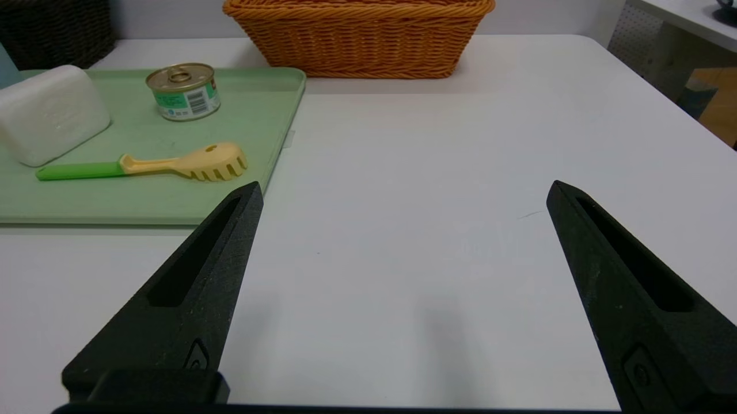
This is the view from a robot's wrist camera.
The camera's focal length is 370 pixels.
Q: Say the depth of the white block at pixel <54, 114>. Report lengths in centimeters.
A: Looks like 32.4 centimeters.
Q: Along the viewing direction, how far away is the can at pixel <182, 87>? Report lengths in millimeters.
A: It's about 357 millimeters away.
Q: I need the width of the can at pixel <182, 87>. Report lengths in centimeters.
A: Roughly 5.8 centimeters.
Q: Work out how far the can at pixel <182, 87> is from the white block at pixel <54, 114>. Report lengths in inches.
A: Close to 4.2 inches.
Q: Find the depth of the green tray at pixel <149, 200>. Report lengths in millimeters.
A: Its depth is about 288 millimeters.
